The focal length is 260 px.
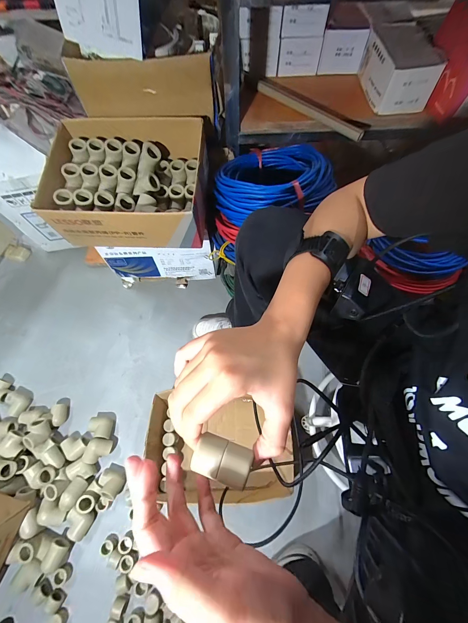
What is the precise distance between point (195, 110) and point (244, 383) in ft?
1.893

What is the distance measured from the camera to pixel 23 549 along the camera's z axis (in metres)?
0.503

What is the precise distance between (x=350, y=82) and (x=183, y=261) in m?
0.559

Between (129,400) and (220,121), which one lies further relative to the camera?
(129,400)

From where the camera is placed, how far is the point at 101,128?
21.37 inches

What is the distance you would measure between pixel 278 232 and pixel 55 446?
2.192ft

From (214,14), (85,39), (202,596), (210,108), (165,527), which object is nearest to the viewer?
(202,596)

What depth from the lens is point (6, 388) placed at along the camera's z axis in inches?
25.73

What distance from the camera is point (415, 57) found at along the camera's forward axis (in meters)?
0.483

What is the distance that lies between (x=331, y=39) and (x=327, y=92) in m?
0.085

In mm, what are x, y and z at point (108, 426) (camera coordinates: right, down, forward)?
(-295, 270, 615)

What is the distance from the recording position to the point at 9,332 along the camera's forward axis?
0.732 metres

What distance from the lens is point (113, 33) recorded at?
1.328ft

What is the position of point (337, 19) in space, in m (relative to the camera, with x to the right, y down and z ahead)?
(0.192, -0.544, 0.490)

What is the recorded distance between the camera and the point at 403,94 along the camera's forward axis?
497mm

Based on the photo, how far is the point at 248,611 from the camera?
0.415 ft

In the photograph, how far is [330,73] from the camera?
604mm

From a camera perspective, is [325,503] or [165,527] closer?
[165,527]

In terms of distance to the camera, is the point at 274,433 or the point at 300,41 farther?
the point at 300,41

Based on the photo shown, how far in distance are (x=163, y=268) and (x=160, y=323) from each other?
0.519 feet

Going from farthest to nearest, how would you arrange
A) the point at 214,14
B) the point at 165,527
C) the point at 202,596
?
the point at 214,14 > the point at 165,527 > the point at 202,596

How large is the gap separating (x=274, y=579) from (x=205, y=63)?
665 mm

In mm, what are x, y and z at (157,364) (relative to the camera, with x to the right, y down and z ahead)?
(-206, 143, 705)
